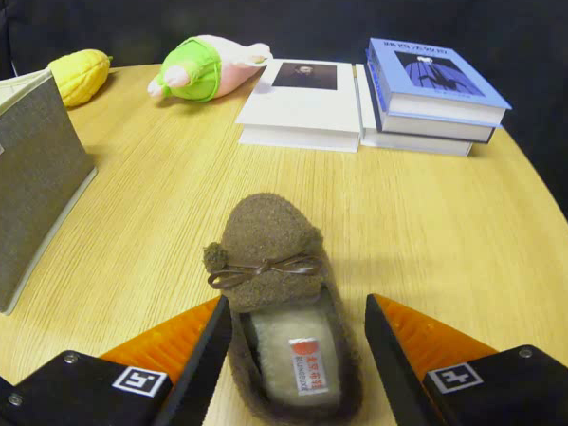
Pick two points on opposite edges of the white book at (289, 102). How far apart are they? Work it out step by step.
Real size: about 16.2 cm
Edge pixels: (247, 99), (357, 108)
Size in pixels = sqrt((357 - 247)^2 + (108 - 99)^2) = 110 px
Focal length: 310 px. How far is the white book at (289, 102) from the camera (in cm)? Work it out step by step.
Depth = focal length * real size / size in pixels = 310 * 16.2 / 110 = 45.7 cm
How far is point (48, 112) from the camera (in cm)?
26.3
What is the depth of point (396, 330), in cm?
10.4
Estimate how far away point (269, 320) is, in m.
0.181
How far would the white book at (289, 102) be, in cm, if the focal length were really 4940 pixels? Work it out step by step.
Depth = focal length * real size / size in pixels = 4940 * 16.2 / 110 = 727.5 cm
